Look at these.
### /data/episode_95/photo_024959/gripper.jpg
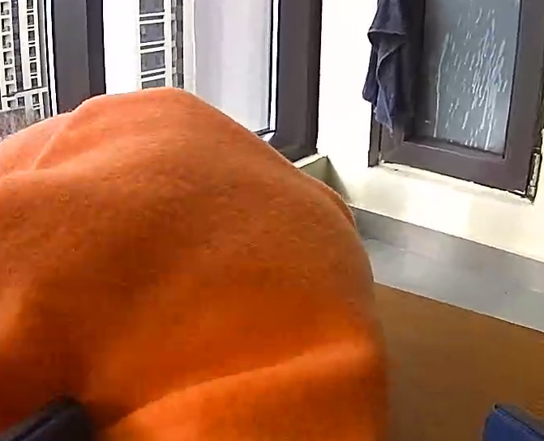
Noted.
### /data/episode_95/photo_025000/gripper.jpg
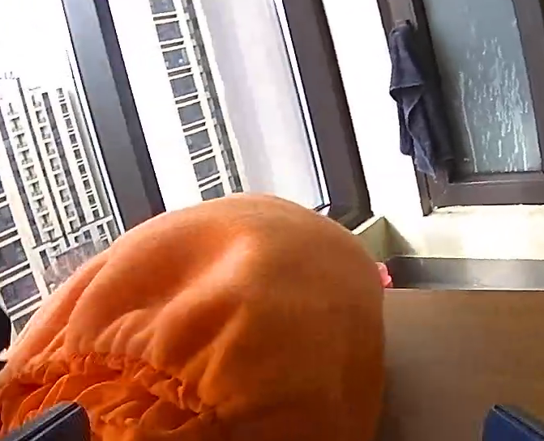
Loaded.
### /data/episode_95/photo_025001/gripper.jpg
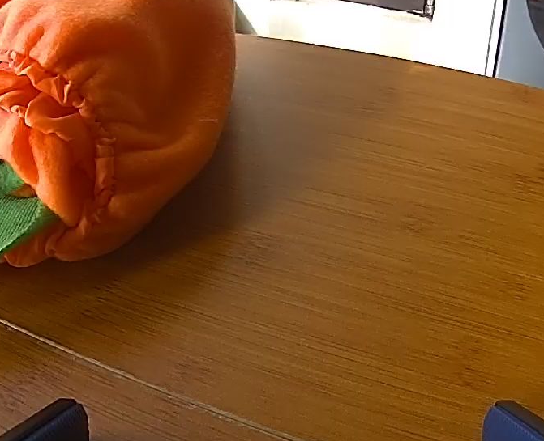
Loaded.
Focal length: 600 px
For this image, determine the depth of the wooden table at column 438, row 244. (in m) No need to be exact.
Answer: Depth: 0.2 metres.
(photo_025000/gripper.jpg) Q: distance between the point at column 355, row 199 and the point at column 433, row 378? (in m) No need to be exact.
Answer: I'd say 1.5 metres.
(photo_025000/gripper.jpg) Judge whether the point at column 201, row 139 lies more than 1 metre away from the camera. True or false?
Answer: true
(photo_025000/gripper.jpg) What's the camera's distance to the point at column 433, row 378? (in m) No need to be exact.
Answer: 0.3 metres from the camera.
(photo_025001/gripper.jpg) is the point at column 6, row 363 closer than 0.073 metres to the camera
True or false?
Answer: false
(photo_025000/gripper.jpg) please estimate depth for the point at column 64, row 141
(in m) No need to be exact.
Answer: It's 1.1 metres away.
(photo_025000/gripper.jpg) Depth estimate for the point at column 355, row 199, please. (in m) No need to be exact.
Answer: Close to 1.7 metres.
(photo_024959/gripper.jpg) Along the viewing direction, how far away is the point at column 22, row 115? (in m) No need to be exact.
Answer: It's about 1.0 metres away.
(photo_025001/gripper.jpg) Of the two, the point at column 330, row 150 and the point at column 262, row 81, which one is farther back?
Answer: My answer is the point at column 262, row 81.
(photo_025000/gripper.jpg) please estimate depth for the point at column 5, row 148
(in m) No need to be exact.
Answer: I'd say 1.1 metres.
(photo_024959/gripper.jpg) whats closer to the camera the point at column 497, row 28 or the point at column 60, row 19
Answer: The point at column 60, row 19, it seems.
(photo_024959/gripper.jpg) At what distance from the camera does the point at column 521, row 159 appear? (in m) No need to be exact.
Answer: About 1.4 metres from the camera.
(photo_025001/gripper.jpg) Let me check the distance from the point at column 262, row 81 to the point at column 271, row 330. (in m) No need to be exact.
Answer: The distance is about 0.2 metres.
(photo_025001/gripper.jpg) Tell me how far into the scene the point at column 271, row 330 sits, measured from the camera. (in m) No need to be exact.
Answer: About 0.2 metres from the camera.
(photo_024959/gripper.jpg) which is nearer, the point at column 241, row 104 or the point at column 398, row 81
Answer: The point at column 398, row 81 is nearer.
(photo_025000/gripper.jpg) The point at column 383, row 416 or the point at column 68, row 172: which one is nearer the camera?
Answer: The point at column 383, row 416 is in front.
